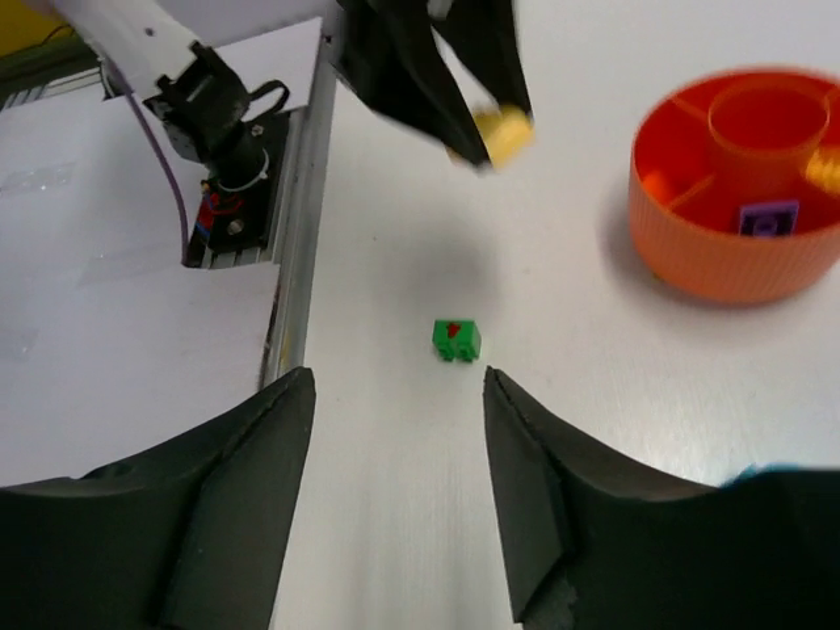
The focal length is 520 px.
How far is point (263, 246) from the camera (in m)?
0.542
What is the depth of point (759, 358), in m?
0.354
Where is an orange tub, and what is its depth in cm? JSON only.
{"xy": [715, 256], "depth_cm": 31.8}
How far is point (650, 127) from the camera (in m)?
0.366
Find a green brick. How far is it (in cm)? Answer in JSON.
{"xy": [456, 340], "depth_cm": 39.3}
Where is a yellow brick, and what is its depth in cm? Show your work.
Position in the image: (505, 129)
Edge pixels: (485, 141), (532, 122)
Size in pixels = √((532 - 485)² + (141 - 122)²) = 51 px
Actual size ≈ 3.1 cm
Distance from the camera = focal length · actual size / size in pixels = 520 · 3.1 / 51 = 31.6 cm
